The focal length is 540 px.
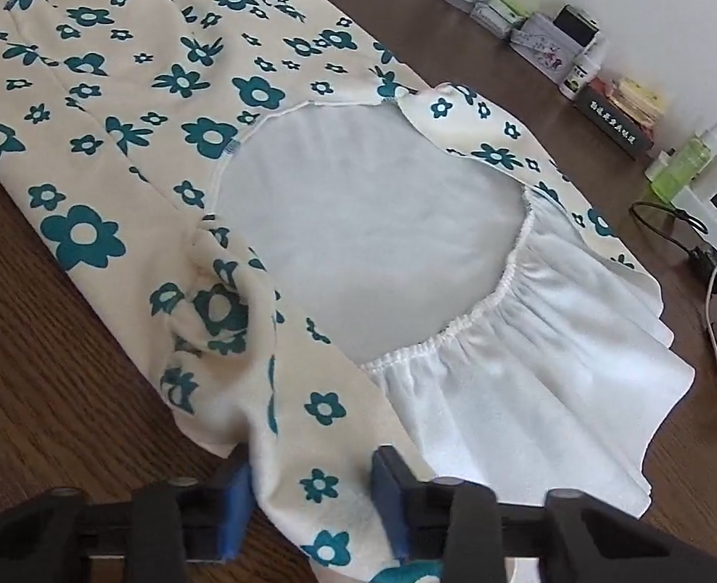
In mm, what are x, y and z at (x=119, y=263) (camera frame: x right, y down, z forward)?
(-85, -11, 182)

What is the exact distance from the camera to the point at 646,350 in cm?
27.5

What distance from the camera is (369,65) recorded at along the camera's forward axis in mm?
381

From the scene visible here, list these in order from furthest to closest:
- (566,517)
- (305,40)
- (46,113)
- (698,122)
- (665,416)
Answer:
(698,122)
(305,40)
(665,416)
(46,113)
(566,517)

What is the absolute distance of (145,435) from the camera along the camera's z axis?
0.159 meters

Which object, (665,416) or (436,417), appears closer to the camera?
(436,417)

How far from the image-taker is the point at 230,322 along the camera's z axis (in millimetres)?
172

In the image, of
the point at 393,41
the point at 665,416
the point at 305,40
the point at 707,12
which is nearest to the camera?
the point at 665,416

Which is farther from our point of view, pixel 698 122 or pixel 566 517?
pixel 698 122

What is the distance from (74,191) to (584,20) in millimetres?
656

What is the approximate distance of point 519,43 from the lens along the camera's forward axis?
2.108 ft

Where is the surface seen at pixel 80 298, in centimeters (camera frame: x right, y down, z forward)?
(-9.9, 0.1, 17.7)

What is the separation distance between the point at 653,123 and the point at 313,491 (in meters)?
0.673

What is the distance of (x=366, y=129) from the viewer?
32.6cm

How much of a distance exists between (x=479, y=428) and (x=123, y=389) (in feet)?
0.440

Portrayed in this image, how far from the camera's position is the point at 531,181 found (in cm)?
35.7

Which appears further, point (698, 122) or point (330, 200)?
point (698, 122)

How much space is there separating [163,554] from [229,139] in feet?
0.744

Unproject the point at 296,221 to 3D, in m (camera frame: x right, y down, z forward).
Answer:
(-0.028, -0.032, 0.247)

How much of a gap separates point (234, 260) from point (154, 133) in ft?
0.323

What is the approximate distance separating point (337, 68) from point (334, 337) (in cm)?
21.5

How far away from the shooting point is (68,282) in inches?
7.03

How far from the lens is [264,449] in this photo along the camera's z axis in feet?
0.420
